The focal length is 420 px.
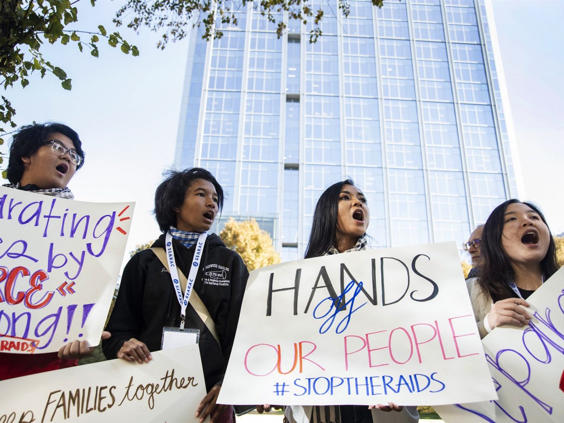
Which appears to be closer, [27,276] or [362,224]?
[27,276]

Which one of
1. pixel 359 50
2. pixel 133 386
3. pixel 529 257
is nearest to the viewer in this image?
pixel 133 386

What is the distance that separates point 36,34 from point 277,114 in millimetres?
46164

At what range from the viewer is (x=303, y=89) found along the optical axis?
48960 mm

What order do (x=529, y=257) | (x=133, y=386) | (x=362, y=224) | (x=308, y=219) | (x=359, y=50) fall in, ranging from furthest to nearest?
(x=359, y=50)
(x=308, y=219)
(x=362, y=224)
(x=529, y=257)
(x=133, y=386)

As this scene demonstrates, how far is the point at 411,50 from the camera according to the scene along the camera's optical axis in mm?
50871

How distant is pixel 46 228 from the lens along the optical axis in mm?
1882

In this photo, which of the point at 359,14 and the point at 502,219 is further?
the point at 359,14

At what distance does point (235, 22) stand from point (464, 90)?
49.4 meters

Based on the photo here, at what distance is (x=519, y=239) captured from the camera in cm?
214

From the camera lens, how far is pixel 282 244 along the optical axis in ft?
144

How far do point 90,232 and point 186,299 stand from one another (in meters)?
0.55

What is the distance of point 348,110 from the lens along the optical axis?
4797cm

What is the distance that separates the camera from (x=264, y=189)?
44.3 m

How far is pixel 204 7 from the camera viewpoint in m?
5.39

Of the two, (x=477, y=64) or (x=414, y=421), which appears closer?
(x=414, y=421)

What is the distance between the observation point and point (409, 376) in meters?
1.56

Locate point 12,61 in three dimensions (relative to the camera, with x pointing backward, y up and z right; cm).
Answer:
(-211, 76, -137)

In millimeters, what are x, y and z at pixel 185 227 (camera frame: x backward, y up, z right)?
(-2571, -95, -589)

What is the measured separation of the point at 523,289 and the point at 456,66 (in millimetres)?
54143

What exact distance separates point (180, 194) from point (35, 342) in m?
1.23

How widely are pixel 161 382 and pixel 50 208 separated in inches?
37.4

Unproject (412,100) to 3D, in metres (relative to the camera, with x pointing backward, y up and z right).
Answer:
(-48.54, 12.54, 14.76)
